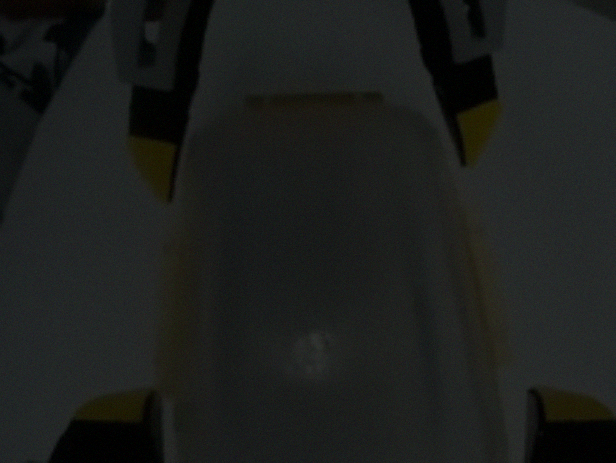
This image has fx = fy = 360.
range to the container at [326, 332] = 16.4 centimetres
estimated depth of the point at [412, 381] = 15.4 centimetres
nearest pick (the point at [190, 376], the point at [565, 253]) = The point at [190, 376]
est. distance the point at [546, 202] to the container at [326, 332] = 18.4 centimetres
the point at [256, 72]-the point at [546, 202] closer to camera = The point at [546, 202]
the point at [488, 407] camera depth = 15.3 centimetres
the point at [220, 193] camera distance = 20.1 centimetres
